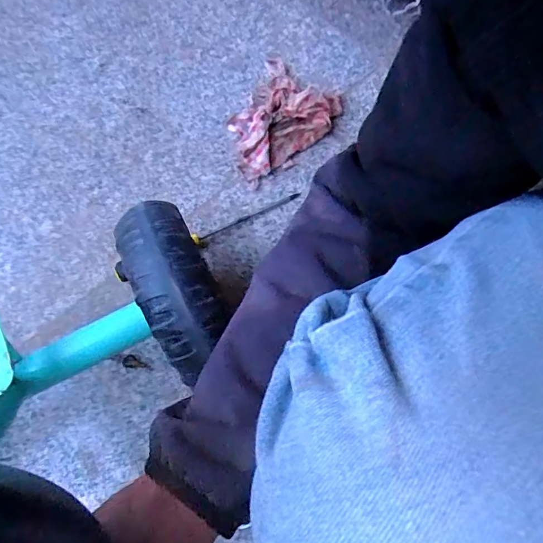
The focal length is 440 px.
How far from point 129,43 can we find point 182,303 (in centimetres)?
52.4

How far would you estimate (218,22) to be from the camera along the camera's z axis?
69.1cm

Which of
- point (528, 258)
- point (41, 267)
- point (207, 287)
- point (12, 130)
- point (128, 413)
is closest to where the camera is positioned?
point (528, 258)

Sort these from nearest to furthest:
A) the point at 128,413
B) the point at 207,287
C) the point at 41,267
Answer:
1. the point at 207,287
2. the point at 128,413
3. the point at 41,267

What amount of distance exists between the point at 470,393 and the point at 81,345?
0.38 m

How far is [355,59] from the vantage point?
0.66 meters

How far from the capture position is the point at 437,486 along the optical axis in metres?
0.10

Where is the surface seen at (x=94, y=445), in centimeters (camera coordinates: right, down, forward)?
(-19.6, 19.2, 49.2)

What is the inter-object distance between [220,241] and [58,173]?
0.25 m

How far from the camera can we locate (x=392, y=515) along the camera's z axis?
0.340ft

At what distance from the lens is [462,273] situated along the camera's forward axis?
16.5 cm

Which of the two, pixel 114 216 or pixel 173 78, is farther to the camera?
pixel 173 78

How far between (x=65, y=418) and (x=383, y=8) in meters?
0.72

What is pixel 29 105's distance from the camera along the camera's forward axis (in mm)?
641

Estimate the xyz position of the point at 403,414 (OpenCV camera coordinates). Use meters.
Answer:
(0.034, 0.037, 0.114)

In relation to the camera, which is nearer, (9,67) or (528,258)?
(528,258)

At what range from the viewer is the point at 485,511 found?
98 mm

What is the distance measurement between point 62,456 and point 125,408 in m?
0.08

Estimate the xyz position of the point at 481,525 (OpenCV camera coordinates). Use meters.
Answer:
(0.046, 0.056, 0.098)

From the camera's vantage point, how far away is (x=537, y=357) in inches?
4.90

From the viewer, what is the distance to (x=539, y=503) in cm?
9.9

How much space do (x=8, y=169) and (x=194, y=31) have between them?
0.34 metres
